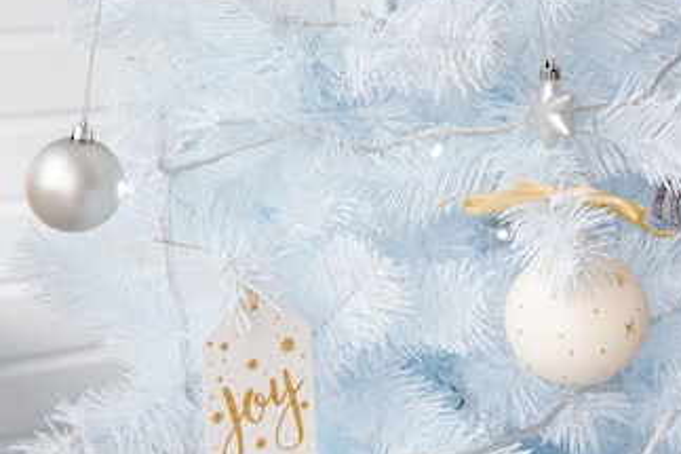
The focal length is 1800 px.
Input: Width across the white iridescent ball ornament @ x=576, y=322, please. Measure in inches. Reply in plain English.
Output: About 3.1 inches across.
